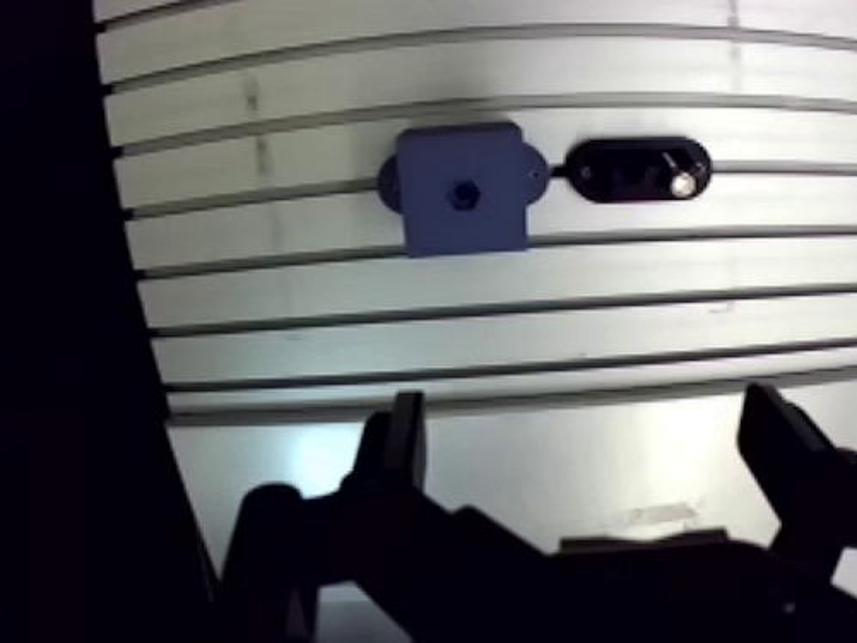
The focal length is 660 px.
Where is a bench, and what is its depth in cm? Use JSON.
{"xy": [604, 325], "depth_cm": 49.4}
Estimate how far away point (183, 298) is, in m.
0.48
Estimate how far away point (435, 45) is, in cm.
41.6
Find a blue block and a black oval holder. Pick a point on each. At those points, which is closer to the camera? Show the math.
Blue block: at (461, 187), depth ≈ 39.1 cm
Black oval holder: at (613, 170), depth ≈ 43.8 cm
Depths: 39.1 < 43.8
Closer: blue block
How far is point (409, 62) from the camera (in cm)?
42.1
